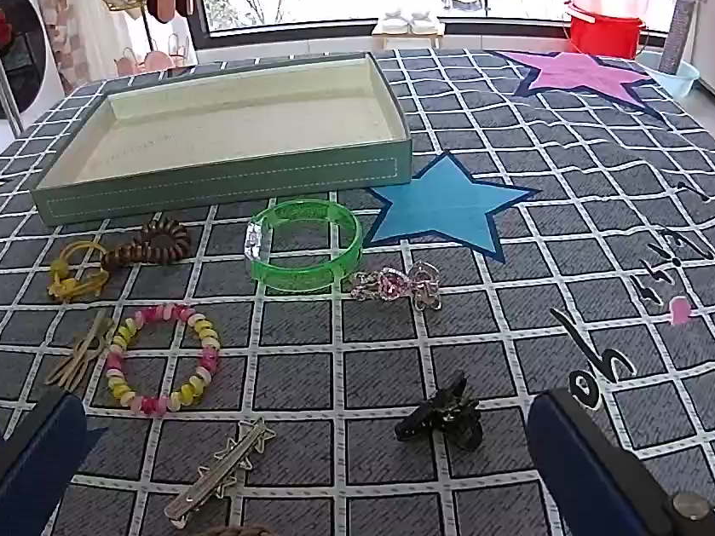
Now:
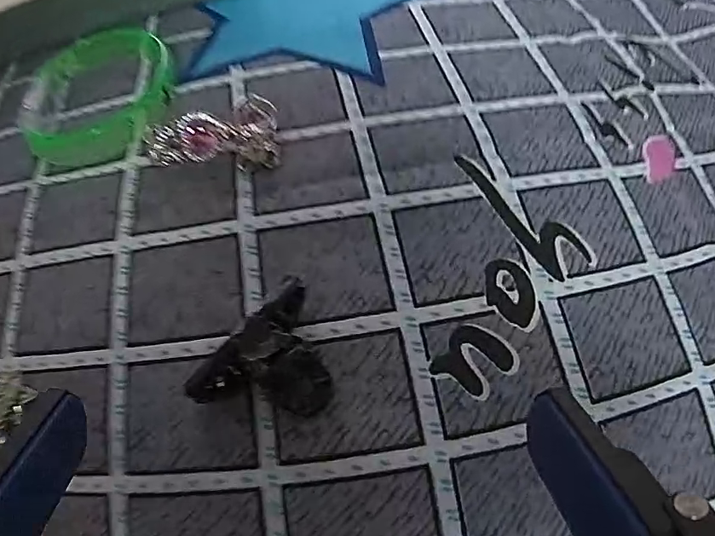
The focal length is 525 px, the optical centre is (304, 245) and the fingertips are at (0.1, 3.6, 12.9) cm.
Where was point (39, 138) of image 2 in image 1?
[261, 269]
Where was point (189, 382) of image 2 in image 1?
[396, 428]
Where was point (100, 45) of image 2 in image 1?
[297, 207]
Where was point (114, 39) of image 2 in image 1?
[310, 205]
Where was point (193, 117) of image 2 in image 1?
[385, 272]
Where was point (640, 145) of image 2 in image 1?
[668, 302]
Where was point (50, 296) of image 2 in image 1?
[280, 374]
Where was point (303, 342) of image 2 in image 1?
[472, 407]
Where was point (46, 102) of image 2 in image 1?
[261, 243]
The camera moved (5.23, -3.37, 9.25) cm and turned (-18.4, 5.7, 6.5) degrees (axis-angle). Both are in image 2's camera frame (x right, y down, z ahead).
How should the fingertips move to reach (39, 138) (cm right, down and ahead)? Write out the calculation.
In image 1: (261, 269)
Lens distortion: too large to triangulate
Depth by eye ≈ 19.0 cm
Right of the camera ≈ -10.7 cm
Down from the camera ≈ -4.3 cm
From the fingertips = (right, down, depth) − fingertips = (-10.7, -4.3, 19.0) − (0.1, 3.6, 12.9) = (-10.8, -7.9, 6.1) cm
Between the fingers? no
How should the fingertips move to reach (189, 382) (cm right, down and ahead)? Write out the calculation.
In image 1: (396, 428)
Lens distortion: too large to triangulate
Depth by eye ≈ 13.5 cm
Right of the camera ≈ -3.1 cm
Down from the camera ≈ 3.7 cm
From the fingertips = (right, down, depth) − fingertips = (-3.1, 3.7, 13.5) − (0.1, 3.6, 12.9) = (-3.2, 0.1, 0.6) cm
Between the fingers? maybe
